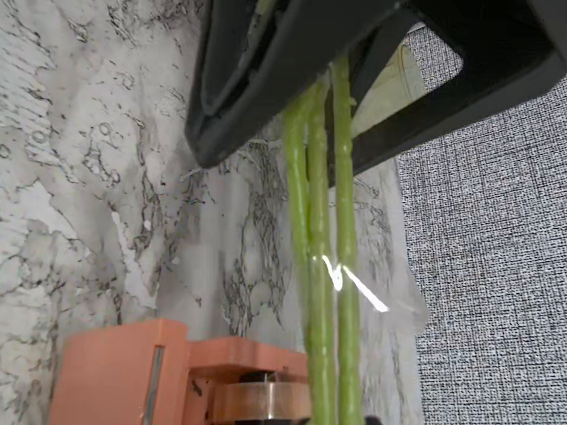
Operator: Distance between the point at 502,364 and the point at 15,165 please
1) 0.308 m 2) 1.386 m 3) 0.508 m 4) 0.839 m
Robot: 3)
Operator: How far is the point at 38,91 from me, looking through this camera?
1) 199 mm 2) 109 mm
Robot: 1)
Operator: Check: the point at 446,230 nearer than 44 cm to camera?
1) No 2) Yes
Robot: 1)
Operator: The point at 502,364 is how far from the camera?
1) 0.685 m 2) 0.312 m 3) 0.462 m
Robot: 3)
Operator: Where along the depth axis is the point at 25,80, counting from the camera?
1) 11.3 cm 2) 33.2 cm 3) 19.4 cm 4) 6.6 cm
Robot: 3)
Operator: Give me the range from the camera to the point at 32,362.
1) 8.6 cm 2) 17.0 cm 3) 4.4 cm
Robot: 2)
